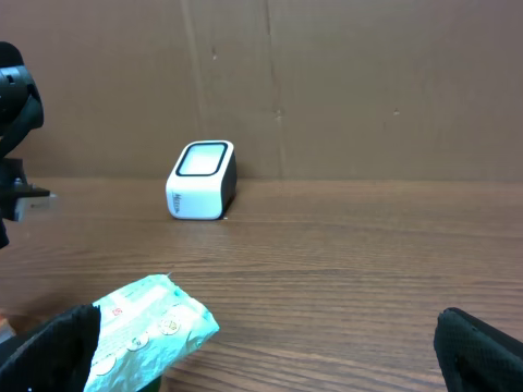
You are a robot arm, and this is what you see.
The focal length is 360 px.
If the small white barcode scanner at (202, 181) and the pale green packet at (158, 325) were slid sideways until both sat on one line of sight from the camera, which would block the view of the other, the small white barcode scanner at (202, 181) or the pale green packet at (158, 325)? the pale green packet
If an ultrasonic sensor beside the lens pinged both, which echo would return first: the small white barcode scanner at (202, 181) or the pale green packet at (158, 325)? the pale green packet
